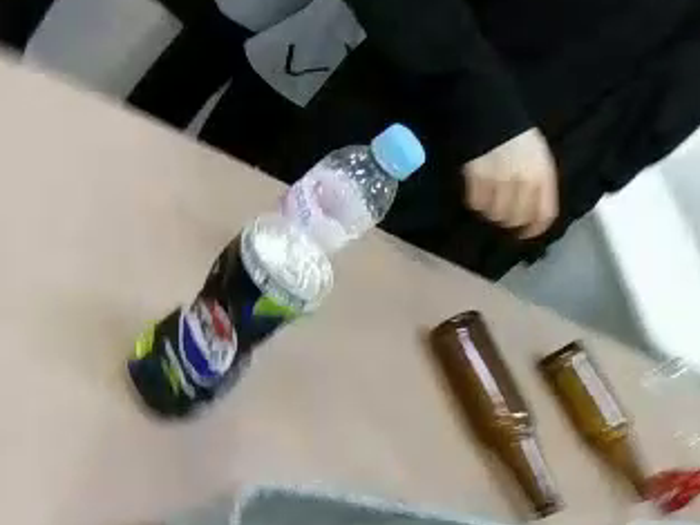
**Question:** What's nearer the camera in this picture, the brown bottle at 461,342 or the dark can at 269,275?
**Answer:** The dark can is closer.

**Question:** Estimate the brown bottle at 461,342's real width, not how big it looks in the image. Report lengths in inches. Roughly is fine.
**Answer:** 2 in

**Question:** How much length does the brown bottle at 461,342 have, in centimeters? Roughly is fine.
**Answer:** I'd guess 19 cm.

